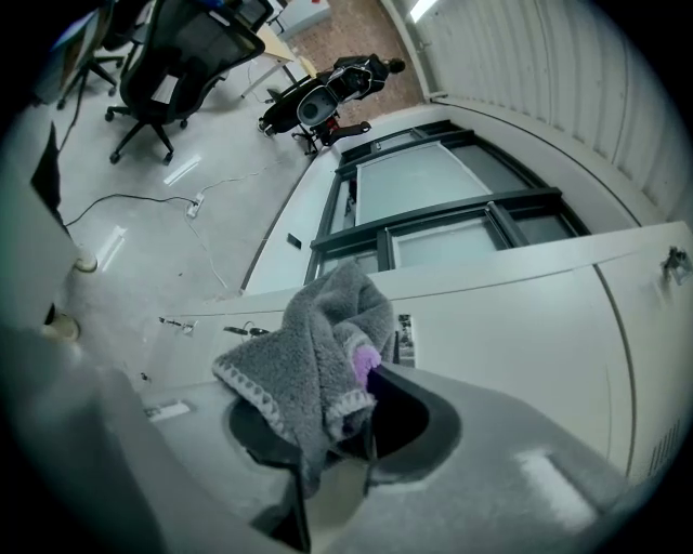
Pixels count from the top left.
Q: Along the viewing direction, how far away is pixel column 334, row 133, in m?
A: Pixel column 334, row 133 sits about 2.178 meters away.
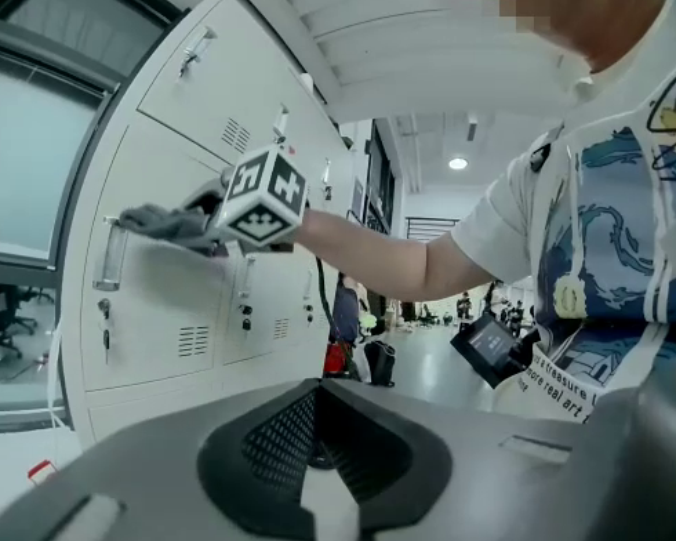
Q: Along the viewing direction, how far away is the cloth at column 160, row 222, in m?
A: The cloth at column 160, row 222 sits about 0.209 meters away.
